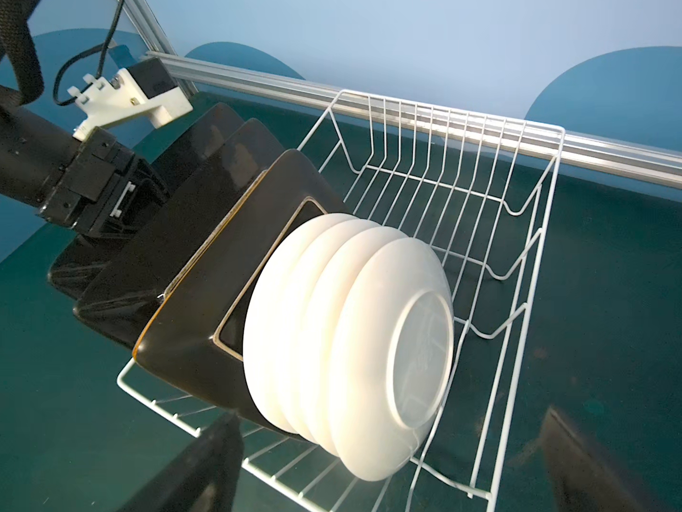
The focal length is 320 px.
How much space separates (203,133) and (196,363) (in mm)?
212

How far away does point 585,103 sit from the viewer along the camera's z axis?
39.0cm

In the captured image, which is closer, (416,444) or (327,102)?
(416,444)

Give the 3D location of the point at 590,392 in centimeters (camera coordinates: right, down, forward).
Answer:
(27.4, 14.0, 32.4)

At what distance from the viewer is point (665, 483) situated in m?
0.274

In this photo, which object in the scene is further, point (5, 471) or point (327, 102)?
point (327, 102)

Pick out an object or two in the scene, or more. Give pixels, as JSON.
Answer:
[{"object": "end square plate", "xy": [201, 138]}]

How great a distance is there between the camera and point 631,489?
0.188 feet

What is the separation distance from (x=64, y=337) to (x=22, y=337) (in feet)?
0.225

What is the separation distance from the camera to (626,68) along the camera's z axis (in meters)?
0.339

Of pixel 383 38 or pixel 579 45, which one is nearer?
pixel 579 45

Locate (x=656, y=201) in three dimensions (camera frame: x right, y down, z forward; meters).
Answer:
(0.466, -0.074, 0.410)

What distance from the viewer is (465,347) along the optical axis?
37.7 centimetres

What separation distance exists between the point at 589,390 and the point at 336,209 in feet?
1.087

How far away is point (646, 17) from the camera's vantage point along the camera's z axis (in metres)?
0.298

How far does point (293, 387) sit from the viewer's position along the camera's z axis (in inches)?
9.88

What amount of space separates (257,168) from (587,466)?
0.308 m

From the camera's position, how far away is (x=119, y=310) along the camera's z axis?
26.0 cm
